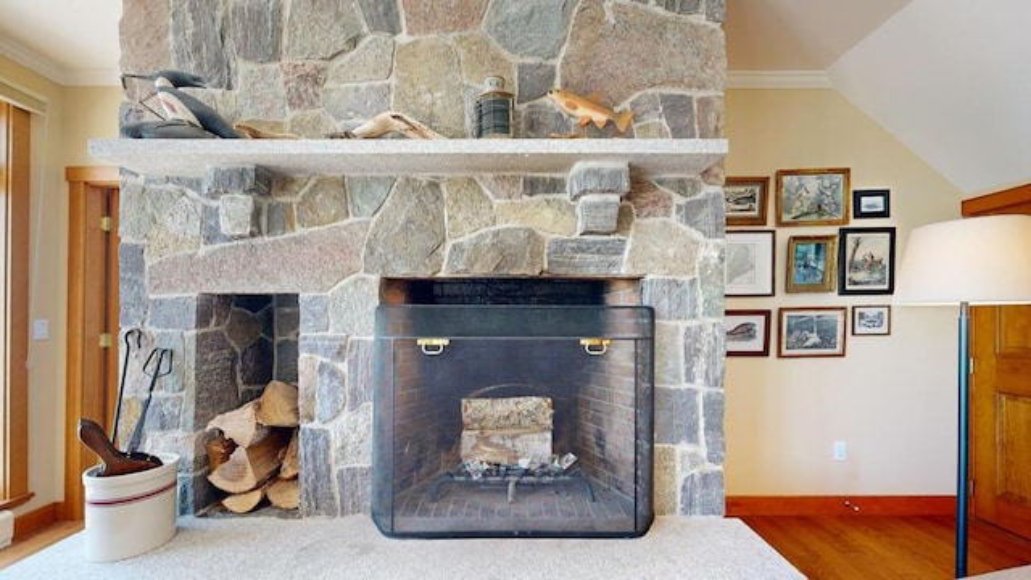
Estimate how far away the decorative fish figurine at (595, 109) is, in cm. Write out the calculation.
Opposite edges: (547, 96), (632, 121)
Actual span ≈ 28.7 cm
Span in the image = √((632 - 547)² + (121 - 96)²) = 89 px
Focal length ≈ 490 px
Distance = focal length · actual span / span in the image = 490 · 28.7 / 89 = 158.0 cm
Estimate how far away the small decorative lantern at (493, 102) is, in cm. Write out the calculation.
Opposite edges: (493, 75), (493, 138)
Actual span ≈ 20.5 cm
Span in the image = 138 - 75 = 63 px
Distance = focal length · actual span / span in the image = 490 · 20.5 / 63 = 159.4 cm
